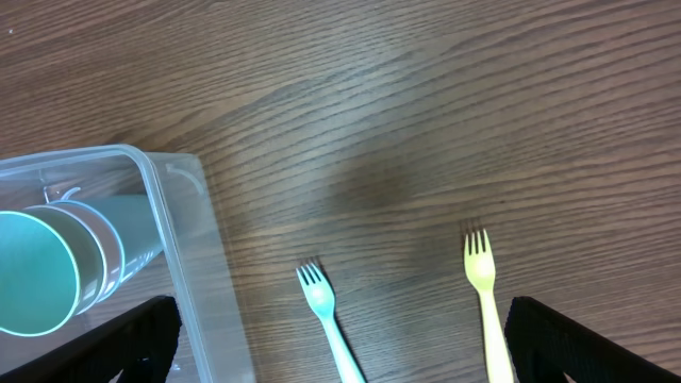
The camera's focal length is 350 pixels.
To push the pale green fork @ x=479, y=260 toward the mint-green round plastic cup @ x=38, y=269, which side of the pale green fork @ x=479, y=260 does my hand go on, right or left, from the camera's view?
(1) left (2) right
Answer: 2
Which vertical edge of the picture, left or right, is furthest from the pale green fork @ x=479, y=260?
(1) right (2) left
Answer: 2
